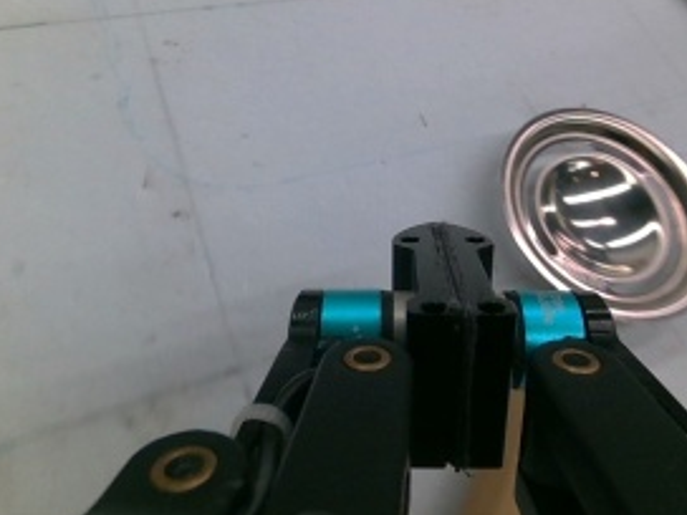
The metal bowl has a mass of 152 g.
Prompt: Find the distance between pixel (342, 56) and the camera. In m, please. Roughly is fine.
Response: 0.20 meters.

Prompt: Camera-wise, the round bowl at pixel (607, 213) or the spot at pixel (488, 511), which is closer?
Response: The spot at pixel (488, 511).

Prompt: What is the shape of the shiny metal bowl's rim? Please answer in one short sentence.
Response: The rim of the metal bowl is round.

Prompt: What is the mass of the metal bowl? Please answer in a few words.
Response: 152 g

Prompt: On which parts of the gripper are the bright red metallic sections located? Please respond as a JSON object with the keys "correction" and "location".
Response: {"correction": "The bright metallic sections are teal blue, not red.", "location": "One is on each side of the black fingers."}

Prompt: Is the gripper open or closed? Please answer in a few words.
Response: The gripper is closed.

